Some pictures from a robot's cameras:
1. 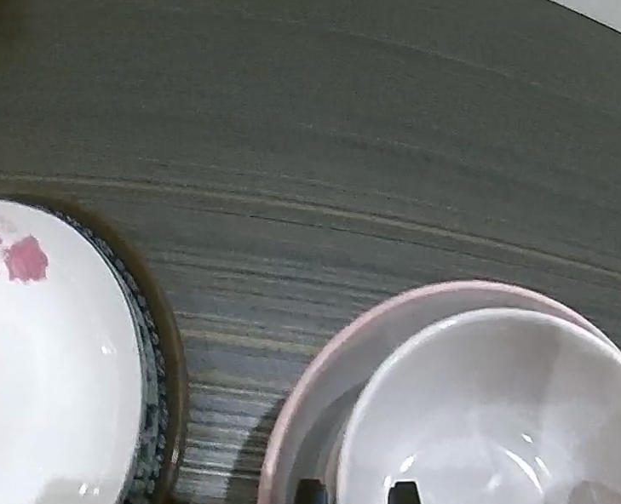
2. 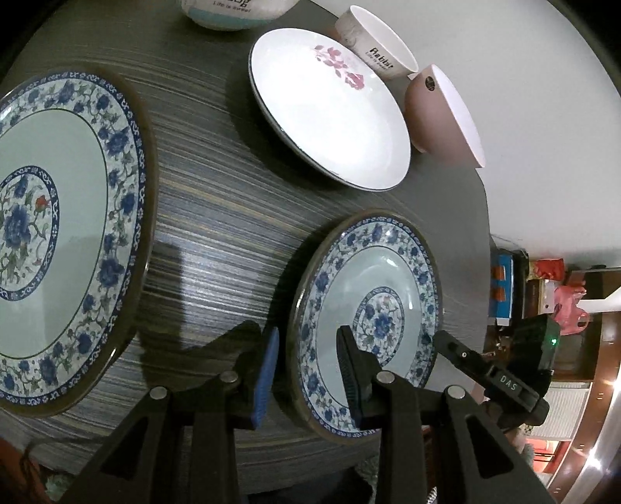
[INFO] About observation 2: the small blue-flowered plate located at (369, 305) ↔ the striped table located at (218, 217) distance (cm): 13.6
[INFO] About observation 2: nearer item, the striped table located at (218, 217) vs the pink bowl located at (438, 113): striped table
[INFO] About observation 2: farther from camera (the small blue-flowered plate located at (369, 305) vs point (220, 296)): small blue-flowered plate located at (369, 305)
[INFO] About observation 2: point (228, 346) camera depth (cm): 14.4
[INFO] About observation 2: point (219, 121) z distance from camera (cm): 14.0
